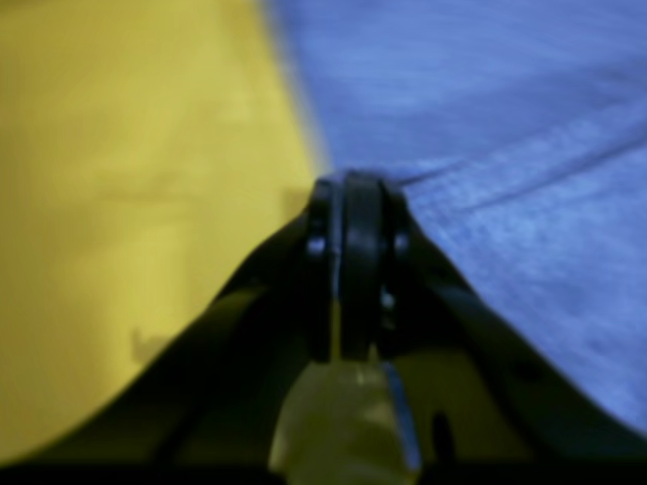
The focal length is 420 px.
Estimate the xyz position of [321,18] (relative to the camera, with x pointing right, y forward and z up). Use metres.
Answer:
(-0.001, 0.210, 0.112)

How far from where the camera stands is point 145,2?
0.233 meters

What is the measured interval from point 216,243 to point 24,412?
12.9cm

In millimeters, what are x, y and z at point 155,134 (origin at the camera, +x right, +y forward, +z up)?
(-86, 222, 56)

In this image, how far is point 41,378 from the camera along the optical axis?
0.217 metres

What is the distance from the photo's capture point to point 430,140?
0.191m

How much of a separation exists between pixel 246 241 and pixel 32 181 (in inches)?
4.89

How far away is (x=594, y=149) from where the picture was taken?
17.6cm

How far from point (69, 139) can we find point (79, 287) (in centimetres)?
8.0

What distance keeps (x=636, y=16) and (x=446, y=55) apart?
8.5 cm

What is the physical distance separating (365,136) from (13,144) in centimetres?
19.1

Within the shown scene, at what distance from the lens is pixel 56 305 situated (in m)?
0.220

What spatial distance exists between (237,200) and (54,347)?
11.9 centimetres

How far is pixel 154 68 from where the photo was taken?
227mm

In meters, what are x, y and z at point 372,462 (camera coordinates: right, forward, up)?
(0.021, 0.178, -0.094)

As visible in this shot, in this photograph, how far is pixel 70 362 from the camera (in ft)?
0.706

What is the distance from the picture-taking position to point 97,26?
0.237 meters

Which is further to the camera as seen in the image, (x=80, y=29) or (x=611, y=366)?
(x=80, y=29)

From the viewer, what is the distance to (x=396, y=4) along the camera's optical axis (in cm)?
20.4
